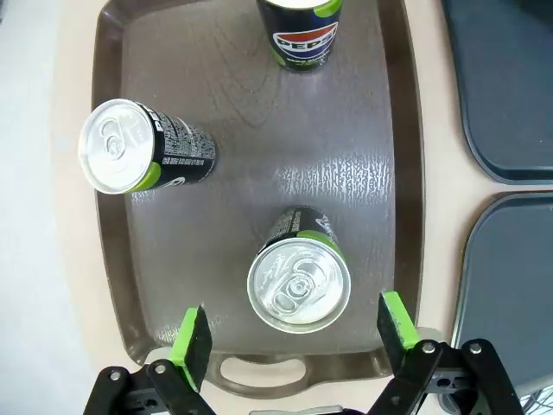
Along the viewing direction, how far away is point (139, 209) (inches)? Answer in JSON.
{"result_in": 11.1}
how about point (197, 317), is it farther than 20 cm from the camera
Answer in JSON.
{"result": false}
